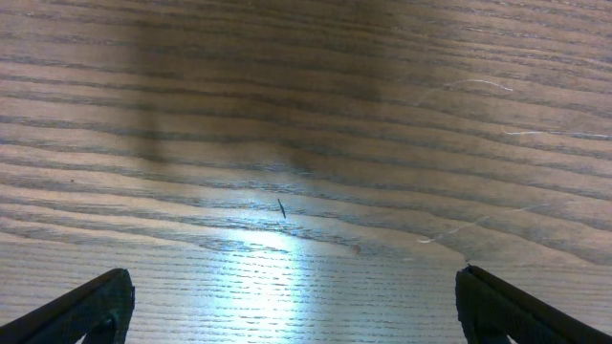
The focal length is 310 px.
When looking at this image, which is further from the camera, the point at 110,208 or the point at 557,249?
the point at 557,249

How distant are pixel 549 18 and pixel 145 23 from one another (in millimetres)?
190

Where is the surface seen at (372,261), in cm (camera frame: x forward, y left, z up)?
(16.6, -3.5, -4.7)

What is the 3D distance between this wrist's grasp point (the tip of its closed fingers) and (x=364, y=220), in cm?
7.3

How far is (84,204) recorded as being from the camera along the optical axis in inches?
5.80

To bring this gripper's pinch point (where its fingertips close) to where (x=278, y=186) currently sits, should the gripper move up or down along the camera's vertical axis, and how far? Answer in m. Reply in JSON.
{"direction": "up", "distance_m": 0.027}

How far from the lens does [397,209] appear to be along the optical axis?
16.2cm

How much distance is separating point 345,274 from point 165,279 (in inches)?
3.68

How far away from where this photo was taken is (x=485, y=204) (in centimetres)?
16.6

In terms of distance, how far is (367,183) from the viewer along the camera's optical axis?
0.517 feet

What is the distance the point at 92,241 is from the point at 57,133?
0.05m

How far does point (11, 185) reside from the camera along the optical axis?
0.14 metres

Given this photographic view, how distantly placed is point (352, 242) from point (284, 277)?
40mm

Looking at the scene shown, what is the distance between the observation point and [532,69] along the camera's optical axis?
154mm

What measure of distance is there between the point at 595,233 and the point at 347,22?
18.3 centimetres

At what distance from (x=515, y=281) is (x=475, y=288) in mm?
131

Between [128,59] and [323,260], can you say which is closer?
[128,59]

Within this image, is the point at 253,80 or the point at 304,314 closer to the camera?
the point at 253,80

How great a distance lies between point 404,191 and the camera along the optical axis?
160mm

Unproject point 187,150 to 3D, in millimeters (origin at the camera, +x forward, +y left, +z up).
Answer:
(147, 57, 11)

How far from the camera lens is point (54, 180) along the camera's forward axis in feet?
0.47

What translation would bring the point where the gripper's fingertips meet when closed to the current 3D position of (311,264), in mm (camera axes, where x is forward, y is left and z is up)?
(68, -3, -14)

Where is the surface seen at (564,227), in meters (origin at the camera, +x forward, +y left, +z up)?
(0.173, -0.145, -0.031)

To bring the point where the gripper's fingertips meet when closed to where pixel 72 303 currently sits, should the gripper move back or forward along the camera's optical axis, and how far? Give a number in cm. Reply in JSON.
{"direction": "back", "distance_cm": 2.9}

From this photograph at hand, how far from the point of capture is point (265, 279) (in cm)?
16.3
